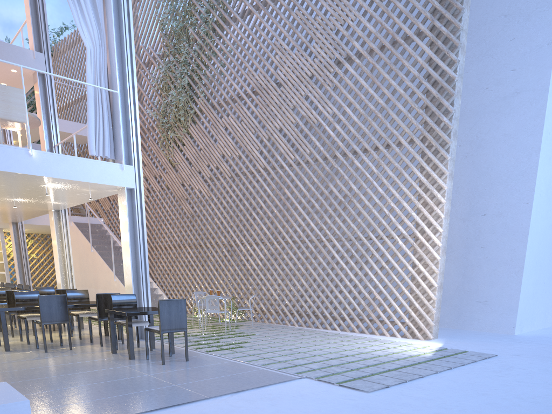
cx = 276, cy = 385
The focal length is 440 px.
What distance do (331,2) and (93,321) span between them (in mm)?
3980

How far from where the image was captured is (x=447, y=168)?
366 cm

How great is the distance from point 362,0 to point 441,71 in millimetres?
1001

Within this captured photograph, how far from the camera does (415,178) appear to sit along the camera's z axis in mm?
4847

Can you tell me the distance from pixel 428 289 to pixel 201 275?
3.09m

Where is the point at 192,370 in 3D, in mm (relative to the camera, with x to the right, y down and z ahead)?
(-510, -90, 2701)

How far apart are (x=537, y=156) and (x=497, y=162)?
1.16ft

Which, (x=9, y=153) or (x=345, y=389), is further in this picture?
(x=9, y=153)

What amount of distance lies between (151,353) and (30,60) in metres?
3.61

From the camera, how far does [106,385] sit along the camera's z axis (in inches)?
92.5

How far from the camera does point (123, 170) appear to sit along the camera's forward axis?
11.4 feet

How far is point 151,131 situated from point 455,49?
4.05 metres

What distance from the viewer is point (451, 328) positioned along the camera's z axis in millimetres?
4822

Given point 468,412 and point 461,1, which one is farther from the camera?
point 461,1

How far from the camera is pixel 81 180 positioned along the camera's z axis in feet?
10.8

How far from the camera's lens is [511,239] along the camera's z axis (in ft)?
13.9

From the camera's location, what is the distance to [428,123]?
3.70 m

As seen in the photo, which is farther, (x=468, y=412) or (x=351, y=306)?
(x=351, y=306)

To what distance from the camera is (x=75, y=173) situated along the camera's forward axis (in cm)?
326

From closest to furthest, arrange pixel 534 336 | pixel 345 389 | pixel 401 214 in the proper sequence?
pixel 345 389
pixel 401 214
pixel 534 336

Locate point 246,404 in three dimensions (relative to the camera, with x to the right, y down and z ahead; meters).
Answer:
(-0.14, 0.09, 2.07)

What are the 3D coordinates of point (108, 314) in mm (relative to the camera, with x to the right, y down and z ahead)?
(-1199, -509, 3167)

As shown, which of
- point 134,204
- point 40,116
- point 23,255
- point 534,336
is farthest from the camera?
point 23,255
